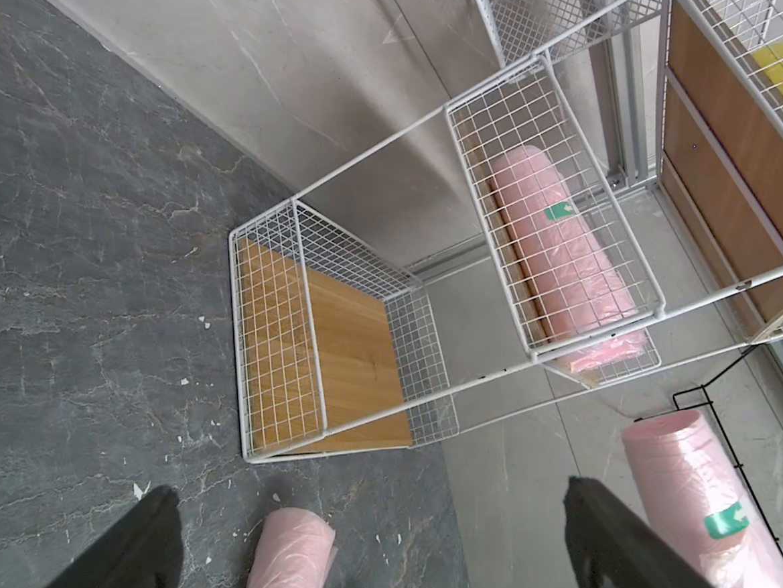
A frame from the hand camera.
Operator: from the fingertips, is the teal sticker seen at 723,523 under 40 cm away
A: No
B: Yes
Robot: B
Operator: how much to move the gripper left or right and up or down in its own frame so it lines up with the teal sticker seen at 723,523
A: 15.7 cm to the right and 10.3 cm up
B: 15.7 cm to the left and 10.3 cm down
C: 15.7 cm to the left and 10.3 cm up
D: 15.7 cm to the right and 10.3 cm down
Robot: D
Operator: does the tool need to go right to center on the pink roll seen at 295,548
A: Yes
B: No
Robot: B
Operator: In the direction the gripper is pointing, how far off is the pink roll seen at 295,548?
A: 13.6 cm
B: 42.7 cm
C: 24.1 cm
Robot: A
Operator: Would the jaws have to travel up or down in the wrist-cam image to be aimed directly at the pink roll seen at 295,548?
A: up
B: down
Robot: B
